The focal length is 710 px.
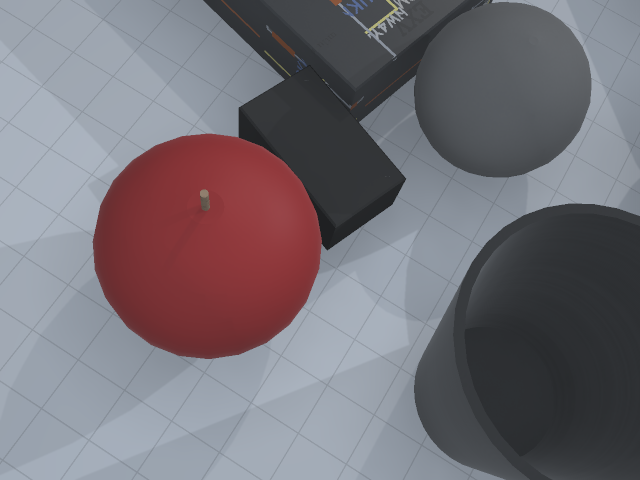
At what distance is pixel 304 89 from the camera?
0.914ft

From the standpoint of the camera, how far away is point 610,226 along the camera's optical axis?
20.3 cm

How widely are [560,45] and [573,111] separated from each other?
0.024 m

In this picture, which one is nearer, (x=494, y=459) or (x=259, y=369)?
(x=494, y=459)

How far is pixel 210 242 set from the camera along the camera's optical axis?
20.9 cm

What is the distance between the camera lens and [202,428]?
258 millimetres

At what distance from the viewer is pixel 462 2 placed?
29.0cm

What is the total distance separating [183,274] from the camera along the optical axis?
0.683 feet

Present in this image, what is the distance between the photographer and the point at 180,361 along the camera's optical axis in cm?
26.5

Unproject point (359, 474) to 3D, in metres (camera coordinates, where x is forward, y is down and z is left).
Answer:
(0.259, 0.086, -0.014)

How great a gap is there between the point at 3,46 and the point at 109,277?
143 mm

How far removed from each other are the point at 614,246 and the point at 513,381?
83 millimetres

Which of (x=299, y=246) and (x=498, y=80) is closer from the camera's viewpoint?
(x=299, y=246)

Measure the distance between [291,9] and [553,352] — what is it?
0.168 m

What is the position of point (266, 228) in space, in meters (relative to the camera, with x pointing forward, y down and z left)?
(0.215, -0.004, 0.016)

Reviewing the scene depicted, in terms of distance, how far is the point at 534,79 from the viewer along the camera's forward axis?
0.247m

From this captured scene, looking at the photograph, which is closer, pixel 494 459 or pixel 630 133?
pixel 494 459
